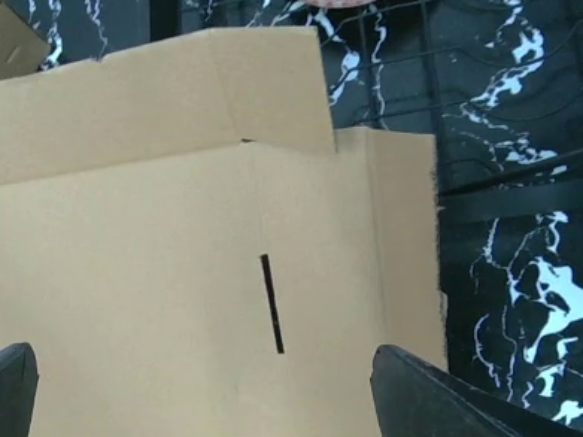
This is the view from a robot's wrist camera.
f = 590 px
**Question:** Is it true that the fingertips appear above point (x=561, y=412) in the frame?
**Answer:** yes

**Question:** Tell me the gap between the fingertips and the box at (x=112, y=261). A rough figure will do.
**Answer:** 21 cm

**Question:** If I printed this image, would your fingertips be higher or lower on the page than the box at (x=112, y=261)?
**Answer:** lower

